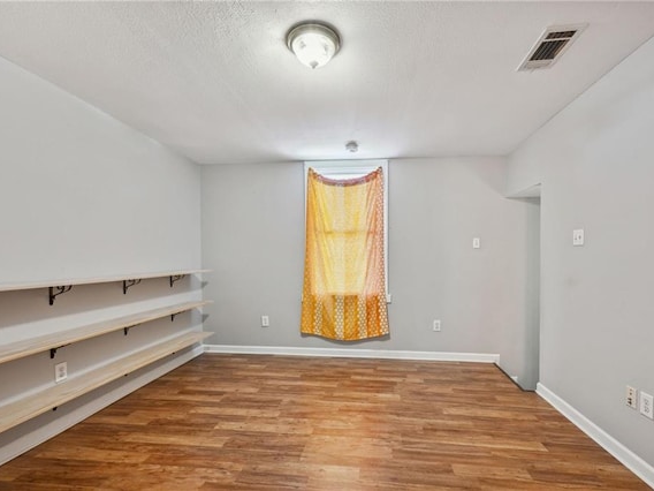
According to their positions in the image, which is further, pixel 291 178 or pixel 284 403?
pixel 291 178

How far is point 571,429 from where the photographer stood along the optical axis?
1956 mm

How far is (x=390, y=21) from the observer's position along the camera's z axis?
4.52 ft

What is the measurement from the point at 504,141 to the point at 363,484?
3050 mm

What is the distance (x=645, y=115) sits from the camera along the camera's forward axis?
1.48 meters

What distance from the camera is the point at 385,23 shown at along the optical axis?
4.57 feet

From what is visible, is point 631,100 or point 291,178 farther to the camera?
point 291,178

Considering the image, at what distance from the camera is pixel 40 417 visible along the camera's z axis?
200cm

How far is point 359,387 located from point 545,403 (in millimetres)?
1509

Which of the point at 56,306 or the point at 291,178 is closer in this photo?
the point at 56,306

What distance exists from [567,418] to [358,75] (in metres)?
2.81

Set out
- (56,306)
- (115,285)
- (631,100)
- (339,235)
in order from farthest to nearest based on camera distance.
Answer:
(339,235), (115,285), (56,306), (631,100)

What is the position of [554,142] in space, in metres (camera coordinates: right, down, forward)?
(1.85, -0.84, 2.30)

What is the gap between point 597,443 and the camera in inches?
70.5

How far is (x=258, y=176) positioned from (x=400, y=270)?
206 centimetres

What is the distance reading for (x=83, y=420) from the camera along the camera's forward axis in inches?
89.5

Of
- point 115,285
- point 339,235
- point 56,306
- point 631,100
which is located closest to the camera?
point 631,100

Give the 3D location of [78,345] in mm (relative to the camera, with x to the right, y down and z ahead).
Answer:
(-1776, 719, 2240)

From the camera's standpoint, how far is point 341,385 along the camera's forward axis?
2724 mm

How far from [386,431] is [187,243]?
2.85 metres

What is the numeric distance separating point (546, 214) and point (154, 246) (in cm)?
362

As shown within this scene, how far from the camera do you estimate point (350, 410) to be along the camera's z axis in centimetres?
228

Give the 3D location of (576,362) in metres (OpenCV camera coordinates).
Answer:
(1.81, 0.85, 2.04)
